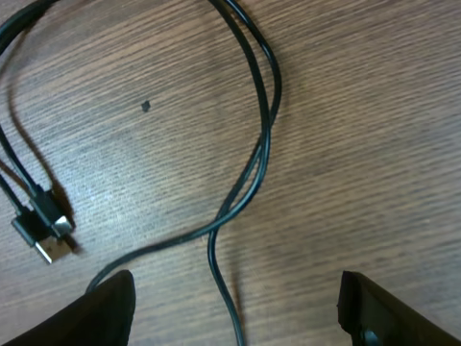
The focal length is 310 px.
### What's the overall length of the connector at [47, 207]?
Approx. 1.0 inches.

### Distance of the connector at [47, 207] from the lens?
Approx. 6.1 inches.

